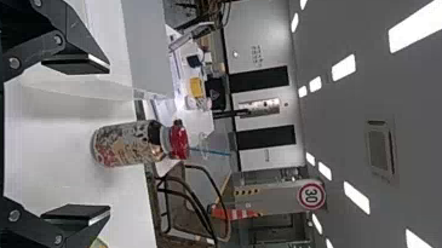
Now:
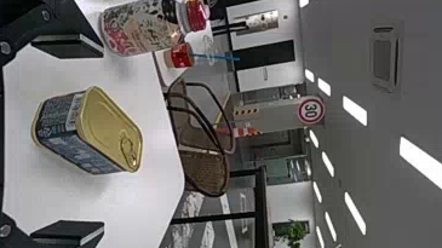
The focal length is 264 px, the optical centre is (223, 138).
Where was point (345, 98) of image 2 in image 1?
[346, 184]
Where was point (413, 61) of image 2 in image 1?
[408, 153]
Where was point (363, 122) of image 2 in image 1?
[366, 210]
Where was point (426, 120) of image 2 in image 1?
[430, 213]
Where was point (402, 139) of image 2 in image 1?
[408, 232]
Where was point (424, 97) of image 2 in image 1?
[424, 189]
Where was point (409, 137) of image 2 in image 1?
[415, 230]
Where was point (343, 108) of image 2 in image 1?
[345, 194]
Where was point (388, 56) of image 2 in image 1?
[383, 146]
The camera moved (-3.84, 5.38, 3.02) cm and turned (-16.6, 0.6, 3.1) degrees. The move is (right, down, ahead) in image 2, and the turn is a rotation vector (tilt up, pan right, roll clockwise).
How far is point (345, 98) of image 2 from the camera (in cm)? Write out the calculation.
In image 1: (346, 184)
Lens distortion: small
Without the rotation = (346, 184) rotated by (16.6, -0.6, -3.1) degrees = (342, 100)
Shift in x = 342 - 345 = -3 px, too small to triangulate
Depth ≈ 497.7 cm
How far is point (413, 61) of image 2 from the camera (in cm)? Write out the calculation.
In image 1: (408, 153)
Lens distortion: small
Without the rotation = (408, 153) rotated by (16.6, -0.6, -3.1) degrees = (408, 65)
Shift in x = 408 - 413 = -5 px, too small to triangulate
Depth ≈ 287.0 cm
